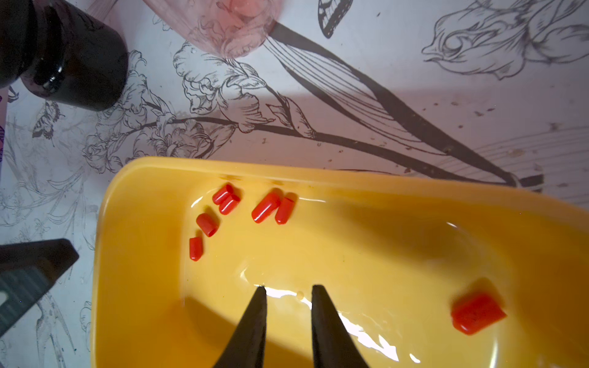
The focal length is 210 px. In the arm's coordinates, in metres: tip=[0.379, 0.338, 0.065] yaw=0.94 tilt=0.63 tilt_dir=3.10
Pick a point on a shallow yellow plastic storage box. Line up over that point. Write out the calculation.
Shallow yellow plastic storage box: pixel (402, 243)
Where the gripper would land: (318, 263)
Error right in the picture ≈ 0.051 m
Error up in the picture ≈ 0.017 m
Picture right, in the arm's axes = (cos(yaw), sin(yaw)) = (cos(0.94), sin(0.94)) = (0.590, 0.808)
Picture up, in the arm's axes = (-sin(yaw), cos(yaw)) = (-0.808, 0.590)
Move = error right * picture right + error up * picture up = 0.051 * (0.590, 0.808) + 0.017 * (-0.808, 0.590) = (0.016, 0.051) m
Target = tip + move = (0.379, 0.338) + (0.016, 0.051) = (0.395, 0.389) m
Length of the move = sqrt(0.016^2 + 0.051^2) = 0.053 m
Lined up before moving (within 0.02 m)? 0.053 >= 0.02, so no
